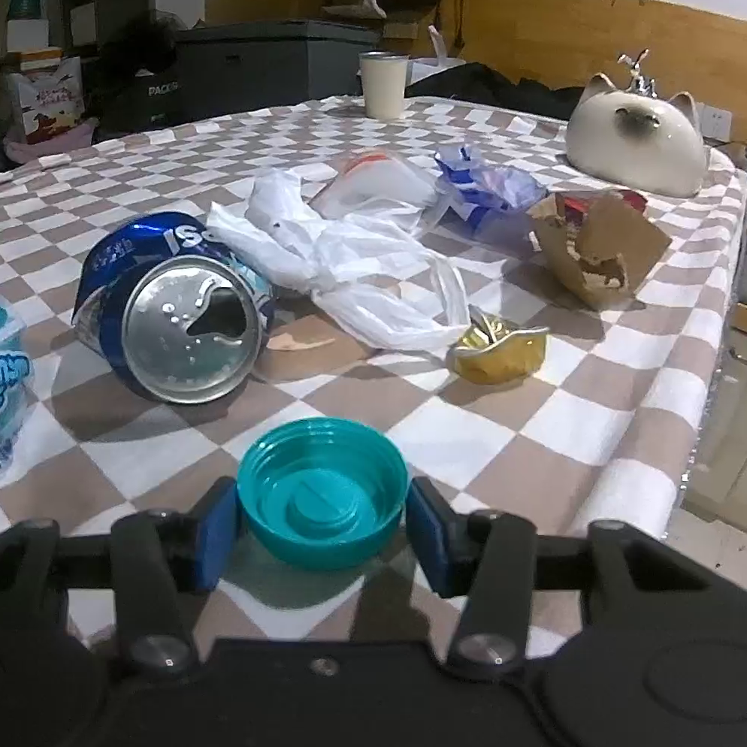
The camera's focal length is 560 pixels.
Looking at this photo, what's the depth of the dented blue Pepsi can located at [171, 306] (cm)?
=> 20.0 centimetres.
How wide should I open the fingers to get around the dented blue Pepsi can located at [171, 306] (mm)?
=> 66 millimetres.
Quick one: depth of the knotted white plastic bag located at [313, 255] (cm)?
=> 23.9 centimetres.
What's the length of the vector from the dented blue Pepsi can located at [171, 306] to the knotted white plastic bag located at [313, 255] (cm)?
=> 6.9 centimetres.
